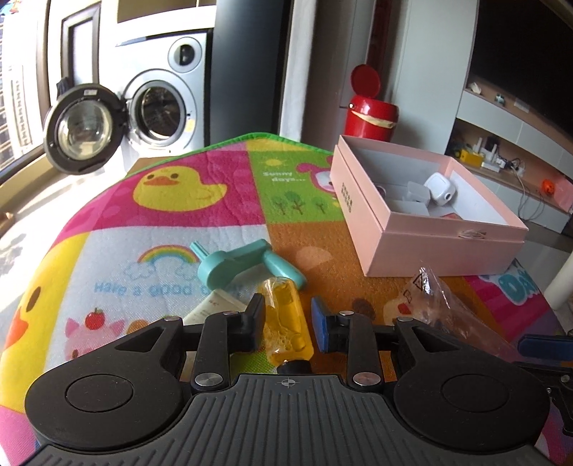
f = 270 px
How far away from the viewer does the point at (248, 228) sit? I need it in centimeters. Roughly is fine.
Roughly 27 cm.
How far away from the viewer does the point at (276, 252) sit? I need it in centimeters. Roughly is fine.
Roughly 24 cm.
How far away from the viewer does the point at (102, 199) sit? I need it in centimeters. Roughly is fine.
Roughly 28 cm.
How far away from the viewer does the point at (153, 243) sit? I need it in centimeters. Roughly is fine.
Roughly 23 cm.
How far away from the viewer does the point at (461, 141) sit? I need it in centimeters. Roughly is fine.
Roughly 163 cm.
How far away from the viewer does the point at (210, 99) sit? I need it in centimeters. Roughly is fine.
Roughly 111 cm.
